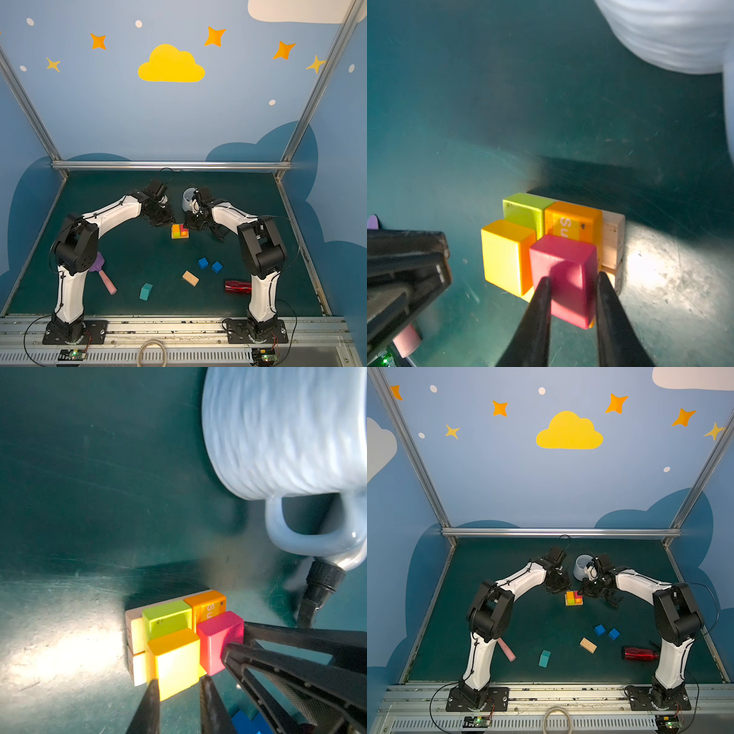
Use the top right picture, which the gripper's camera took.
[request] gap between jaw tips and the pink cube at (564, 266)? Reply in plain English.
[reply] From the fingertips, the distance to the pink cube at (564, 266) comes to 1.4 centimetres.
